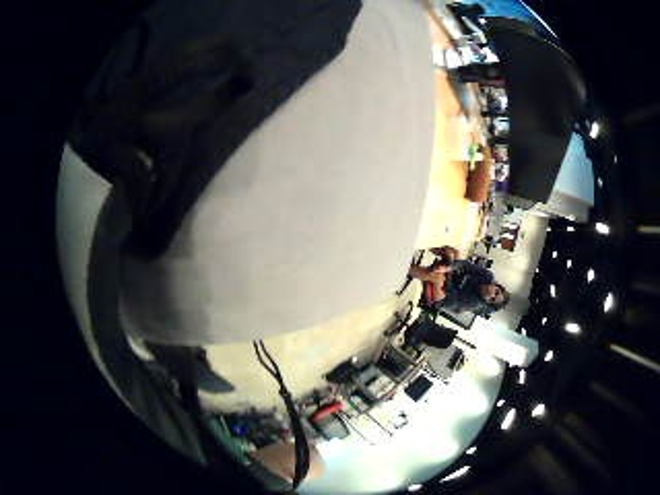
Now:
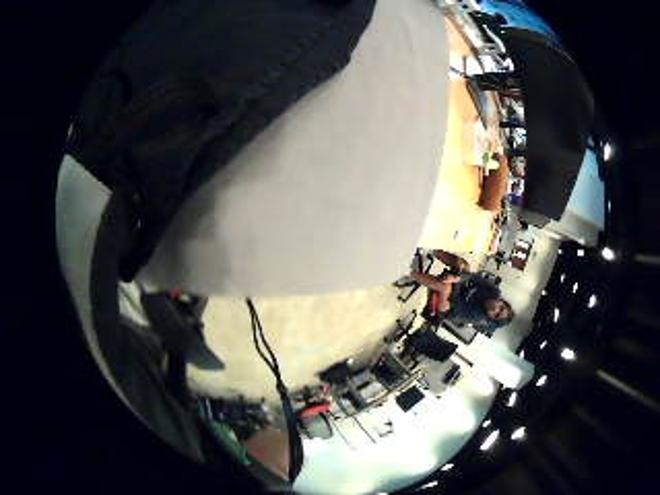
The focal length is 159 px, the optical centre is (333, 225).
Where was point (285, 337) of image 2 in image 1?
[286, 345]
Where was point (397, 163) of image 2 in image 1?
[393, 179]
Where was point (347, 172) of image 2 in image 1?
[343, 198]
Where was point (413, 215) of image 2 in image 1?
[410, 227]
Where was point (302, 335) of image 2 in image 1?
[303, 341]
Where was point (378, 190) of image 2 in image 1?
[376, 211]
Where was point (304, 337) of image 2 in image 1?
[305, 342]
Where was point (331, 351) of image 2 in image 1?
[333, 352]
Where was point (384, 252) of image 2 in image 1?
[384, 269]
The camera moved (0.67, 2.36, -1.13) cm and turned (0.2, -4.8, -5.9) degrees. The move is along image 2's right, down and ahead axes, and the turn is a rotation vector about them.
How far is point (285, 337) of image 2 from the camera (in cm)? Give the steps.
Match in image 1: (286, 345)
Lens distortion: too large to triangulate
Depth by eye ≈ 123.8 cm
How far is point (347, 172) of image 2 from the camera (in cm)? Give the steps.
Match in image 1: (343, 198)
Lens distortion: small
With the camera's turn undone = (343, 198) rotated by (-0.2, 4.8, 5.9) degrees = (359, 200)
Shift in y = 200 - 172 = 28 px
Pixels from centre = 200 - 225 = -25 px
Depth = (focal length · move down - pixels from centre · move ahead) / shift = (159 · 2.36 - (-25) · (-1.13)) / 28 = (375.24 - 28.25) / 28 = 346.99 / 28 = 12.4 cm
